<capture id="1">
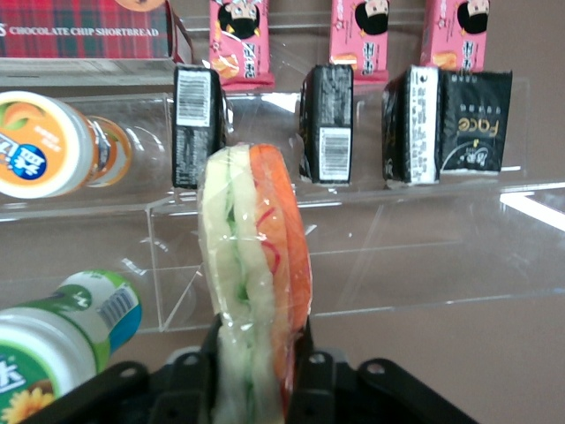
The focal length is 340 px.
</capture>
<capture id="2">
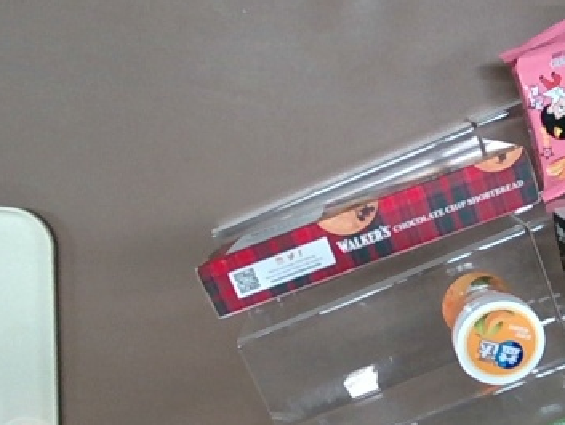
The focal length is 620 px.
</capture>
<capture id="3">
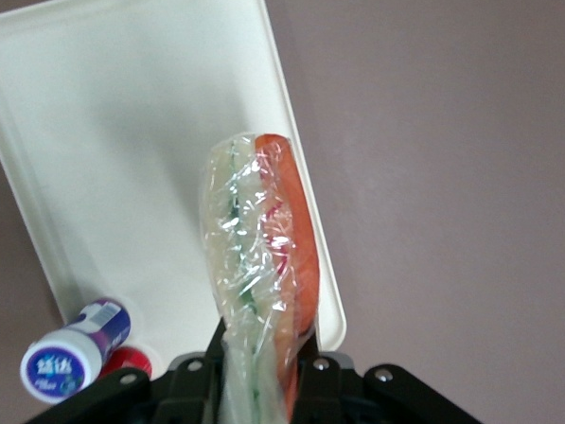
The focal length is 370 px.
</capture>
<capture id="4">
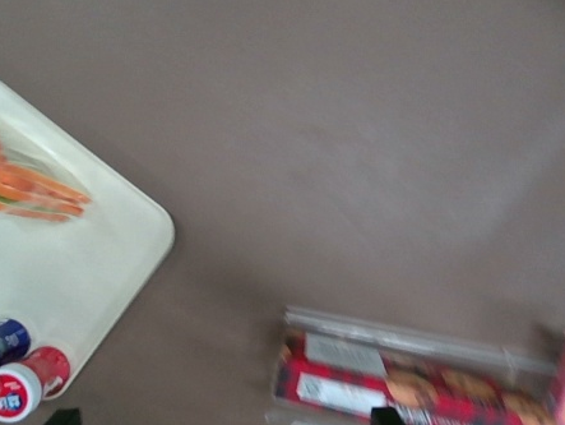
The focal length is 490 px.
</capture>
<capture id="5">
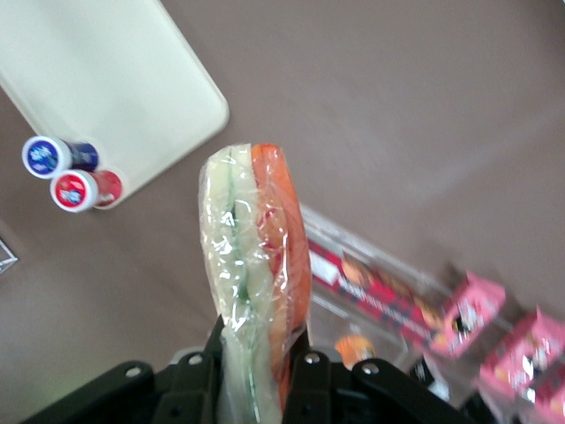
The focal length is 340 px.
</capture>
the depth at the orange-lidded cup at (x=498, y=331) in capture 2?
35.3 cm.

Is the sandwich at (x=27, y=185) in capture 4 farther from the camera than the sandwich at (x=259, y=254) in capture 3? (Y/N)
Y.

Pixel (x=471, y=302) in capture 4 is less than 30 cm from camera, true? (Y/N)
N.

